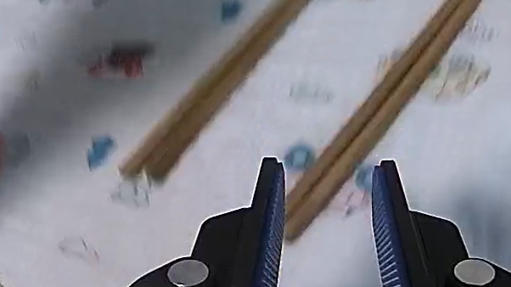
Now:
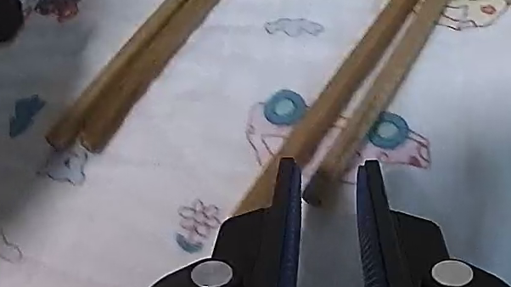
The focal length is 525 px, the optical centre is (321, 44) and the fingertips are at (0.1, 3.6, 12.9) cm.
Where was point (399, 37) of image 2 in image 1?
[387, 106]
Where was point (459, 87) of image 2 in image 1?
[427, 149]
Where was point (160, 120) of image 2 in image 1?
[208, 162]
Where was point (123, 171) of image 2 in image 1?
[179, 199]
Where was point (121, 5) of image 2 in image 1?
[177, 66]
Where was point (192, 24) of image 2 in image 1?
[233, 86]
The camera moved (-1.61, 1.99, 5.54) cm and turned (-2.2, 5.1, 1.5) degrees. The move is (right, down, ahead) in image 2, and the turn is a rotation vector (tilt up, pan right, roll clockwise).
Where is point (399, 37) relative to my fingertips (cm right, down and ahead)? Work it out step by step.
In image 1: (387, 106)
Lens distortion: small
With the camera's turn undone = (387, 106) rotated by (2.2, -5.1, -1.5) degrees = (341, 84)
Disparity in x = 341 - 399 = -58 px
Pixels from centre = 341 - 321 = 20 px
Depth = (focal length * move right - pixels from centre * move ahead) / disparity = (525 * (-1.61) - 20 * 5.54) / (-58) = (-845.25 - 110.8) / (-58) = -956.05 / (-58) = 16.5 cm
Right of the camera = (x - centre x) * depth / focal length = (399 - 321) * 16.5 / 525 = 2.5 cm
Down from the camera = (y - centre y) * depth / focal length = (37 - 44) * 16.5 / 525 = -0.2 cm
From the fingertips = (right, down, depth) - fingertips = (2.5, -0.2, 16.5) - (0.1, 3.6, 12.9) = (2.4, -3.8, 3.6) cm
Would the fingertips close on that exact spot? no
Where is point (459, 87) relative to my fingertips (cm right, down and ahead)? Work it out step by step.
In image 1: (427, 149)
Lens distortion: small
With the camera's turn undone = (427, 149) rotated by (2.2, -5.1, -1.5) degrees = (381, 125)
Disparity in x = 381 - 459 = -78 px
Pixels from centre = 381 - 321 = 60 px
Depth = (focal length * move right - pixels from centre * move ahead) / disparity = (525 * (-1.61) - 60 * 5.54) / (-78) = (-845.25 - 332.4) / (-78) = -1177.65 / (-78) = 15.1 cm
Right of the camera = (x - centre x) * depth / focal length = (459 - 321) * 15.1 / 525 = 4.0 cm
Down from the camera = (y - centre y) * depth / focal length = (87 - 44) * 15.1 / 525 = 1.2 cm
From the fingertips = (right, down, depth) - fingertips = (4.0, 1.2, 15.1) - (0.1, 3.6, 12.9) = (3.9, -2.4, 2.2) cm
Would the fingertips close on that exact spot? no
